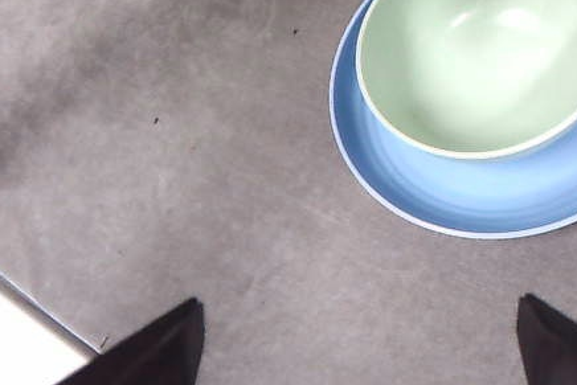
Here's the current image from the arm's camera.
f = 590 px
the blue plate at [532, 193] left or right of hand: right
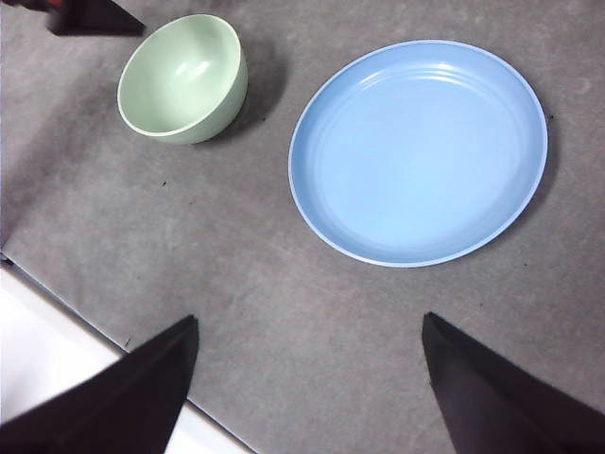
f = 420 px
the blue plate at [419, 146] left or right of hand: right
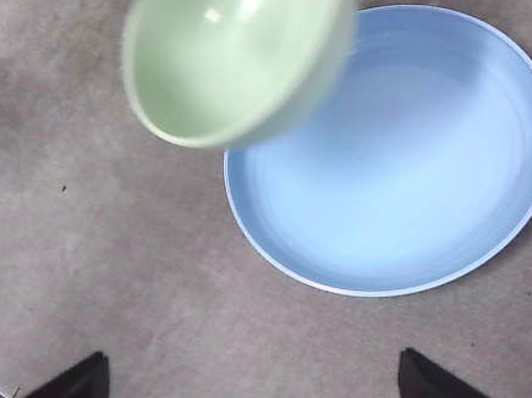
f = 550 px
the blue plate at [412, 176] left or right of hand: right
